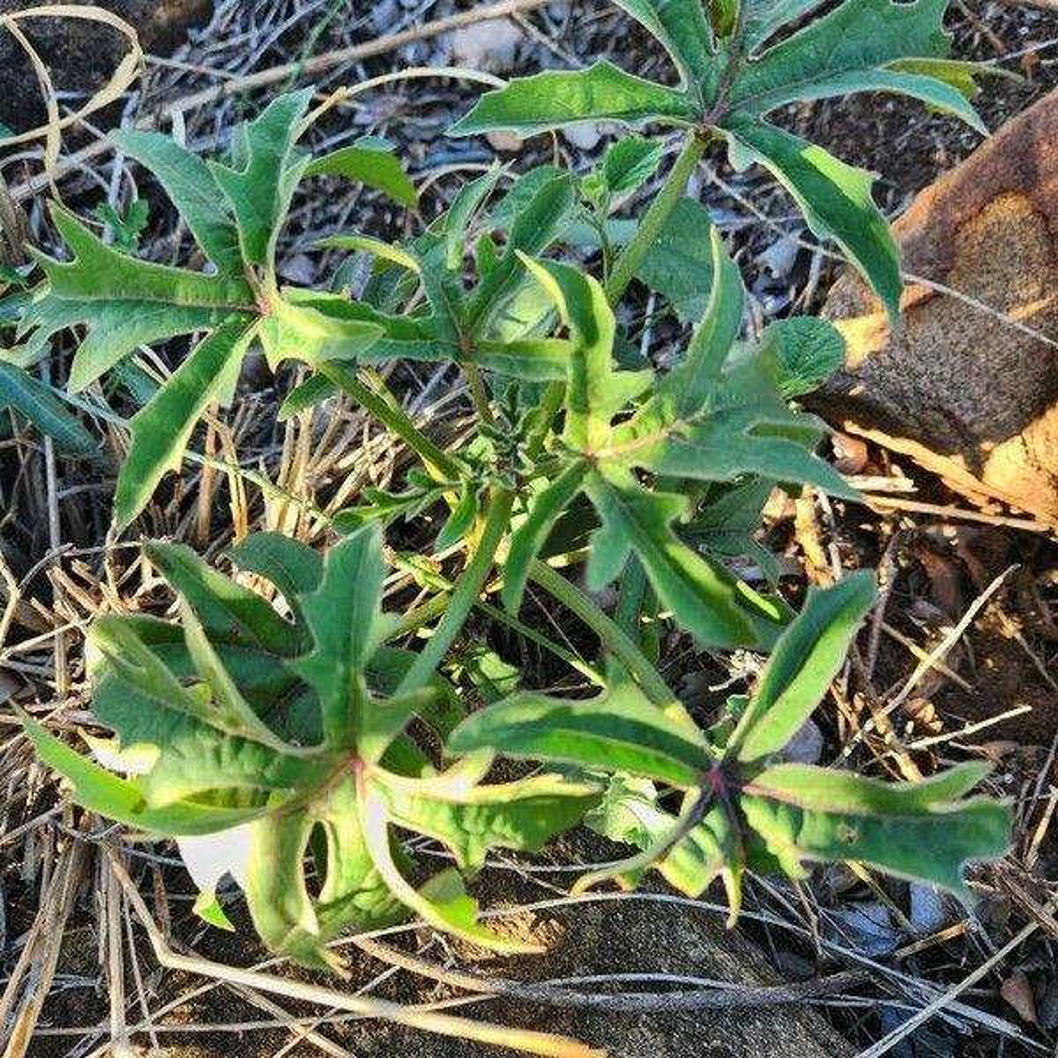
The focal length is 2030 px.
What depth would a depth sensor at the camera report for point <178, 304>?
49.8 cm
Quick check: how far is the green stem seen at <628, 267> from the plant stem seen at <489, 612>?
10.0 cm
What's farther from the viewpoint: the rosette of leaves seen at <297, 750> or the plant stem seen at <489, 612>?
The plant stem
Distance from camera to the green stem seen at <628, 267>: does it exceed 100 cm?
No
